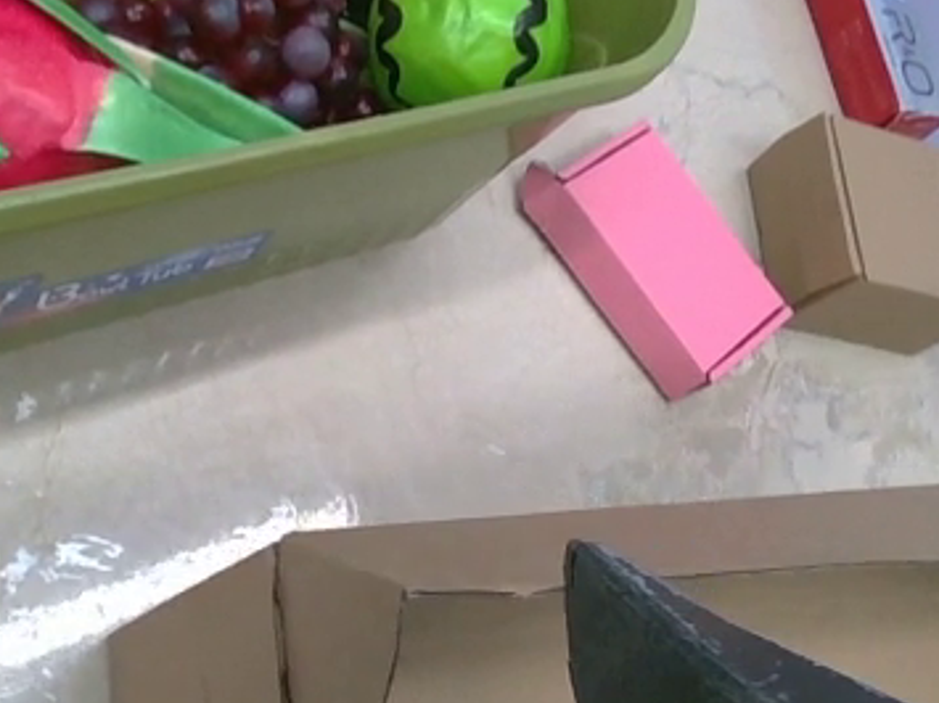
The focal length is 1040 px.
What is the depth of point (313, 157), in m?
0.286
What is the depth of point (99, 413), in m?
0.408
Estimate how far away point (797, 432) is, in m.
0.551
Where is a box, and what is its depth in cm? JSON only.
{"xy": [871, 220], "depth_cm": 53.9}
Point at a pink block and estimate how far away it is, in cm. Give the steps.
Position in the image: (622, 215)
Edges: (583, 163), (736, 362)
Apparent size = sqrt((736 - 583)**2 + (362 - 163)**2) = 251 px
True size ~ 12.6 cm
Depth = focal length * true size / apparent size = 1040 * 12.6 / 251 = 52.2 cm
